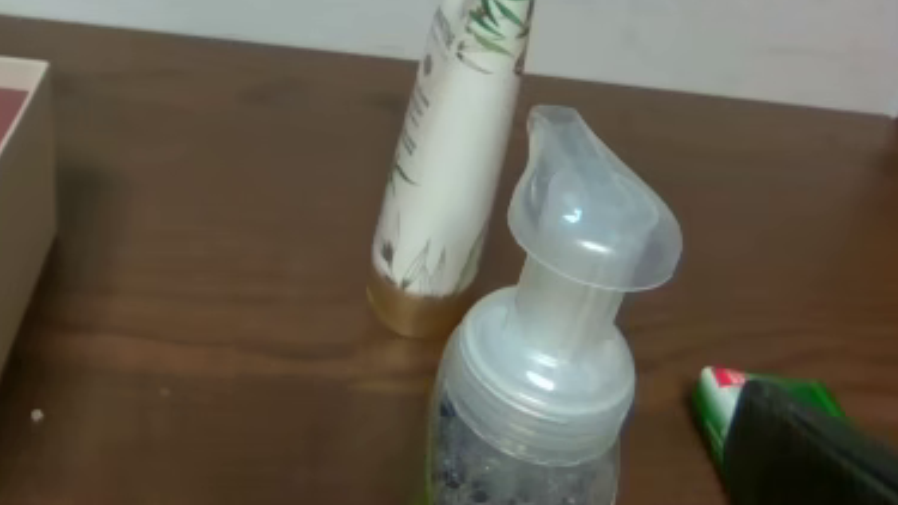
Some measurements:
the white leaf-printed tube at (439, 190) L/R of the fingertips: Right
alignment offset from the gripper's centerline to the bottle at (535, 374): Right by 4.1 centimeters / down by 4.1 centimeters
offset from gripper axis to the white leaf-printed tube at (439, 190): Right by 3.9 centimeters / down by 7.2 centimeters
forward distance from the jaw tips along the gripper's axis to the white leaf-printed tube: 20.8 centimeters
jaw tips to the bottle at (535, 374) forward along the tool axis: 6.0 centimeters
